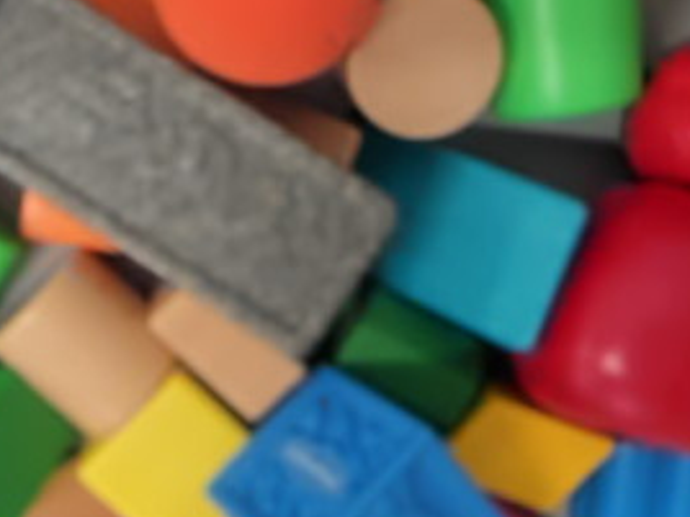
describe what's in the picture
A grey felt-like bar lies across a pile of blue, teal, green, yellow, orange and wood-colored blocks, with glossy red rounded objects on the right.
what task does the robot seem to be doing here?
It looks like picking objects out of a cluttered pile, though no grasp is visible.
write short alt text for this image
Blurry close-up of a jumble of colorful blocks with a grey textured bar and shiny red objects.
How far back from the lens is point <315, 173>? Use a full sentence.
From where the picture was taken, point <315, 173> is about 347mm away.
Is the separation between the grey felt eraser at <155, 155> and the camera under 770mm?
yes
